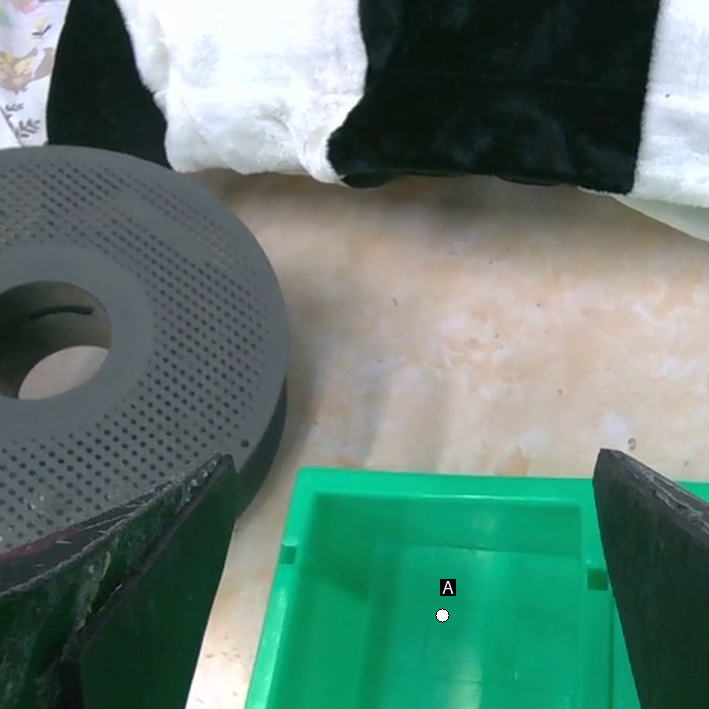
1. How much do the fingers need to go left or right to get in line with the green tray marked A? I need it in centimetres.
right: 0.8 centimeters
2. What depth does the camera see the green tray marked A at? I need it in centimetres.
29.8 centimeters
